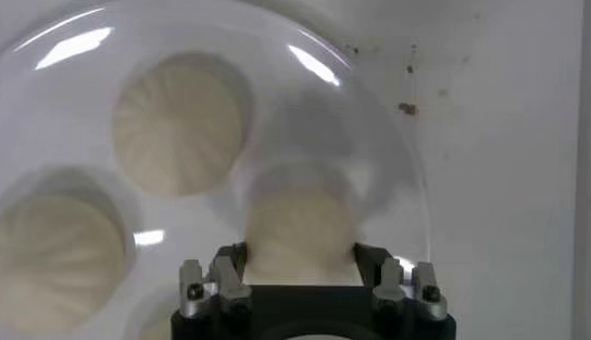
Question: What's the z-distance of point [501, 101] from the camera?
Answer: Estimated at 0.287 meters.

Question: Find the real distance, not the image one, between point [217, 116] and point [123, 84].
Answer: Best guess: 0.064 meters.

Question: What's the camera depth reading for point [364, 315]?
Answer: Around 0.149 meters.

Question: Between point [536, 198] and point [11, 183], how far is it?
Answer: roughly 0.383 meters

